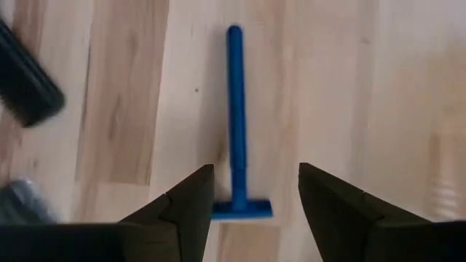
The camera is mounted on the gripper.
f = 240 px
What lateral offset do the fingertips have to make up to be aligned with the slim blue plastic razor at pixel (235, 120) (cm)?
1.1 cm to the left
